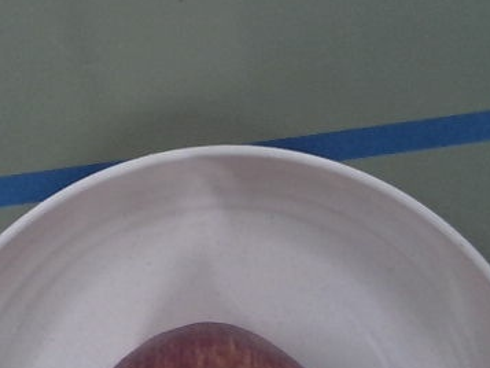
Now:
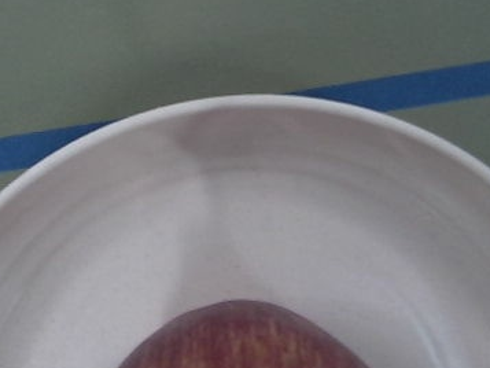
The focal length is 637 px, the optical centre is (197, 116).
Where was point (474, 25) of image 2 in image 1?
[428, 85]
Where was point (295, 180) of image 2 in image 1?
[269, 218]
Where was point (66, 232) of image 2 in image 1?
[67, 261]
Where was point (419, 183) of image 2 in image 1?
[376, 223]
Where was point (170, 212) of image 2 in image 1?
[159, 244]
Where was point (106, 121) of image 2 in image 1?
[104, 163]
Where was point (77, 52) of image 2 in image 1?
[80, 102]
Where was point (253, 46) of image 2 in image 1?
[234, 99]
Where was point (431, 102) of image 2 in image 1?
[390, 151]
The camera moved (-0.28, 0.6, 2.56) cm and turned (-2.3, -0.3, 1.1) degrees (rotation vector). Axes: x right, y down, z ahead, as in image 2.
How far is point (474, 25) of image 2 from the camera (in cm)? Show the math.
Match in image 1: (428, 85)
Lens distortion: small
Without the rotation = (428, 85) rotated by (2.3, 0.3, -1.1) degrees = (432, 55)
Disparity in x = 432 - 474 = -42 px
Pixels from centre = 432 - 197 = 235 px
Depth = (focal length * move right - pixels from centre * move ahead) / disparity = (637 * (-0.28) - 235 * 2.56) / (-42) = (-178.36 - 601.6) / (-42) = -779.96 / (-42) = 18.6 cm
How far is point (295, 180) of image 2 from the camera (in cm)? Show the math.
Match in image 1: (269, 218)
Lens distortion: small
Without the rotation = (269, 218) rotated by (2.3, 0.3, -1.1) degrees = (274, 191)
Disparity in x = 274 - 295 = -21 px
Pixels from centre = 274 - 197 = 77 px
Depth = (focal length * move right - pixels from centre * move ahead) / disparity = (637 * (-0.28) - 77 * 2.56) / (-21) = (-178.36 - 197.12) / (-21) = -375.48 / (-21) = 17.9 cm
